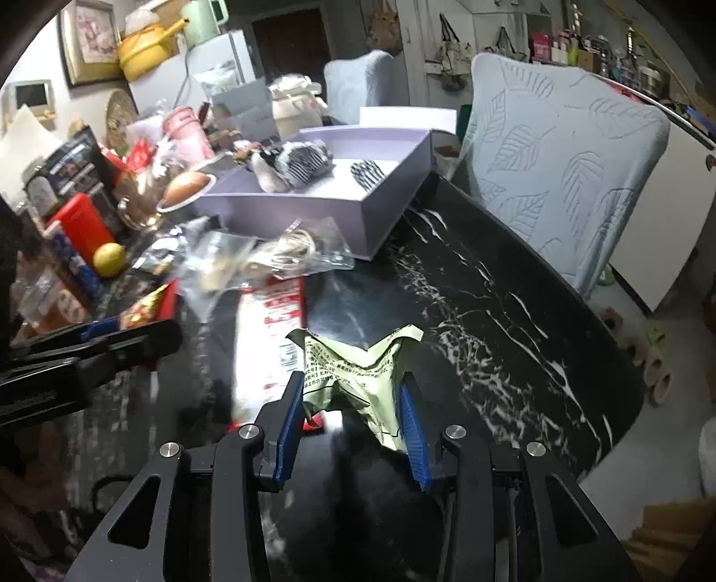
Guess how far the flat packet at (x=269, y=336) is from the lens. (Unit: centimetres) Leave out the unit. 18.8
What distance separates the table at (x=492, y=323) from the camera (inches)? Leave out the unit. 7.0
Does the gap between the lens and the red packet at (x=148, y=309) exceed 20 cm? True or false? false
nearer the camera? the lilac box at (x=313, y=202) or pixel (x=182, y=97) lilac box at (x=313, y=202)
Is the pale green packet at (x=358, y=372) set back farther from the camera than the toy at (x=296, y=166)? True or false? false
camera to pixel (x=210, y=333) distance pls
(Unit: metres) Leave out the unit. 0.213
